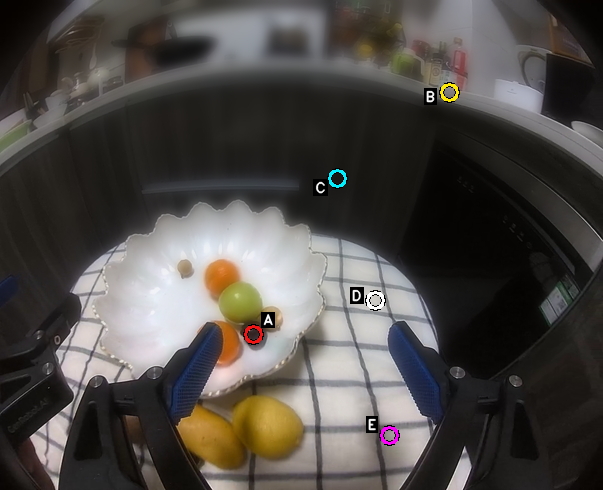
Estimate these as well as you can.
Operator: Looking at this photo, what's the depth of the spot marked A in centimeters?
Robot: From the lens, the spot marked A is about 22.8 cm away.
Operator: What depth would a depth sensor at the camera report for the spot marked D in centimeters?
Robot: Along the camera's viewing axis, the spot marked D is 31.0 cm out.
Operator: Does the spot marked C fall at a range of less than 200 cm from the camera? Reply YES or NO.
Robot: YES
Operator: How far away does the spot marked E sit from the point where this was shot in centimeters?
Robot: In this image, the depth of the spot marked E is roughly 17.3 cm.
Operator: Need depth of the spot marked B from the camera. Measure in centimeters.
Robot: The depth of the spot marked B is 40.6 cm.
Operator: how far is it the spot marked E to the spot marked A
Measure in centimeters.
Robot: Straight-line distance, the spot marked E to the spot marked A: 17.9 cm.
